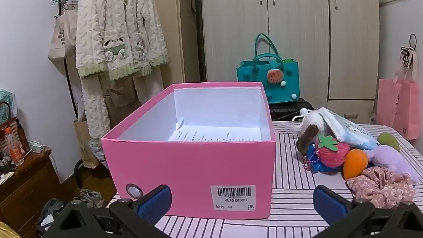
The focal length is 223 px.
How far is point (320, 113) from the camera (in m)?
0.41
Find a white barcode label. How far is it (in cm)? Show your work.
Location: (233, 197)
Opposite edges: (212, 198), (255, 197)
Size in pixels = √((255 − 212)² + (198 − 197)²) = 43 px
Real size ≈ 5.0 cm
Depth = focal length × real size / size in pixels = 223 × 5.0 / 43 = 25.9 cm
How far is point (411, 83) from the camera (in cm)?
74.7
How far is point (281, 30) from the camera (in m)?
1.10
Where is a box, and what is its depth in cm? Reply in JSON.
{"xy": [189, 159], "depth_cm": 22.8}
